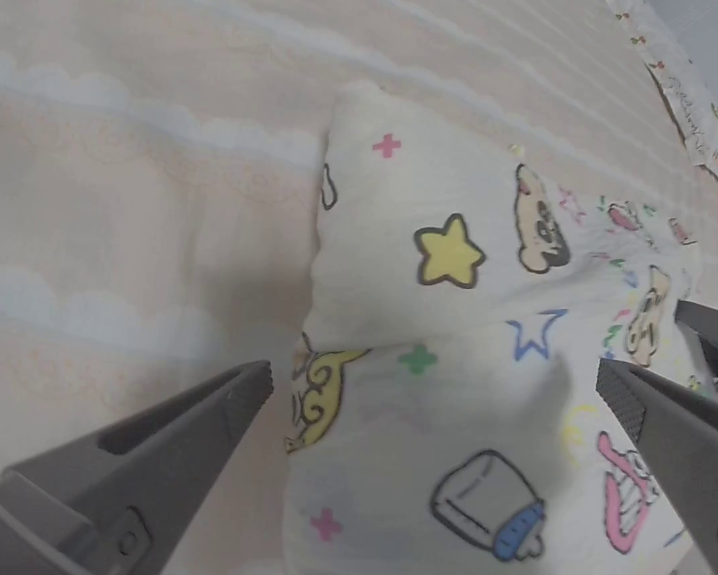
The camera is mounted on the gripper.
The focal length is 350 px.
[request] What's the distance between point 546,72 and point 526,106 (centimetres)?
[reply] 8.9cm
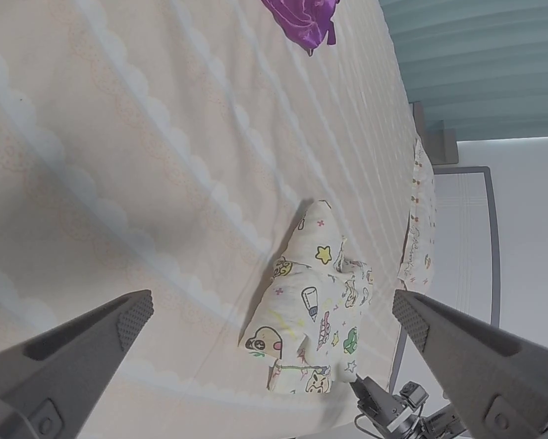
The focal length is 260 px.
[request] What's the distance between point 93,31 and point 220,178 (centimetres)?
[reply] 15.4cm
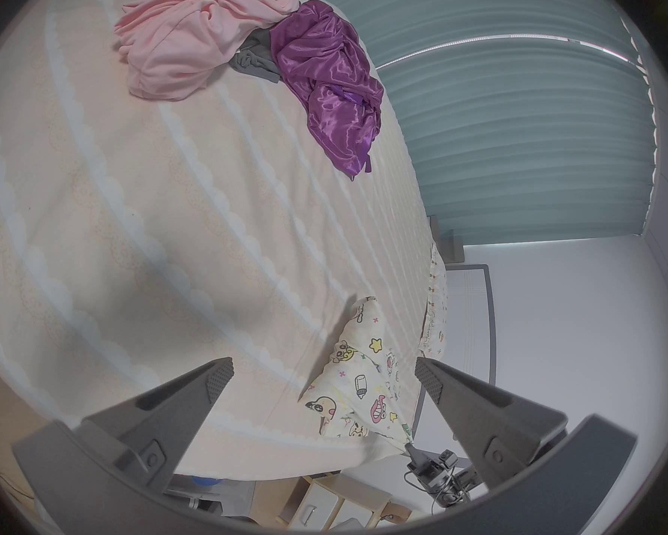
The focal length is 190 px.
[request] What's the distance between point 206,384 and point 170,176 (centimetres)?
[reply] 16.2cm
